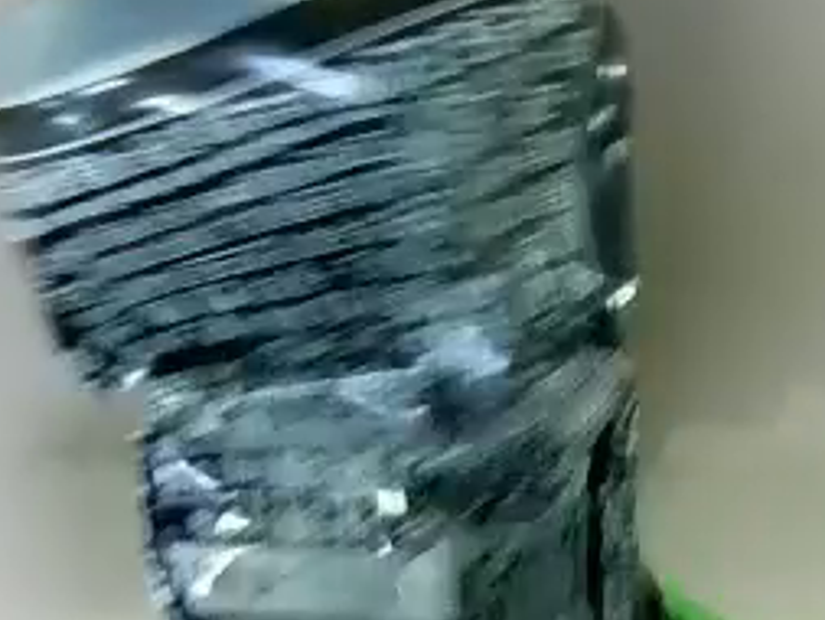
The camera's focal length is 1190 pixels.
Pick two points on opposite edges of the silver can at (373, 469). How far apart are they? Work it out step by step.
Real size: about 4.4 cm
Opposite edges: (147, 554), (630, 374)
Size in the image = sqrt((630 - 147)^2 + (554 - 374)^2) = 515 px
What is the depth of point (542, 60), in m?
0.087
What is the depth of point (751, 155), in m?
0.129
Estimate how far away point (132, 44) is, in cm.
8.0
